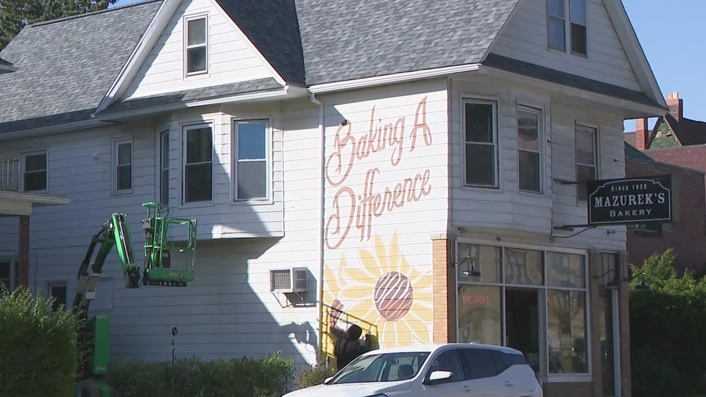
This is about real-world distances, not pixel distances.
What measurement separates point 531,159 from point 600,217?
1871mm

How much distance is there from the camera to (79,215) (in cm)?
2923

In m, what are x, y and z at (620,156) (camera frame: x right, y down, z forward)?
(6.01, -0.94, 27.63)

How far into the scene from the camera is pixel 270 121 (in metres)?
25.7

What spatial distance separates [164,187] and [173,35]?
11.2ft

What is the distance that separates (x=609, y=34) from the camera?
27.2 meters

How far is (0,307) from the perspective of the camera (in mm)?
16371

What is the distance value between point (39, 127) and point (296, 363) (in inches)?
371

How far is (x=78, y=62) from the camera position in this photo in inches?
1257

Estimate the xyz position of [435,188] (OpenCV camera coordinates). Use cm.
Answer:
(158, -18, 2339)

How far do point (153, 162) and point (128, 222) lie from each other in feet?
5.10

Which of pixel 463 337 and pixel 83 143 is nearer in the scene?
pixel 463 337

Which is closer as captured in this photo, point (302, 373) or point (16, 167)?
point (302, 373)

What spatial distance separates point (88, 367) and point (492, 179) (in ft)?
31.2

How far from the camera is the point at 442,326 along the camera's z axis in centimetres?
2290

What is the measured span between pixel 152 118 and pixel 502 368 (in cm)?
1266

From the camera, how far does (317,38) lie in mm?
26623

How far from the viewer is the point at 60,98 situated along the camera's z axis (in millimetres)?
30374

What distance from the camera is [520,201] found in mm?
24381

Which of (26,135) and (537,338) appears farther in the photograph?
(26,135)

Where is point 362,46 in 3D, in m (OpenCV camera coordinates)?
(0.19, -3.17, 25.32)
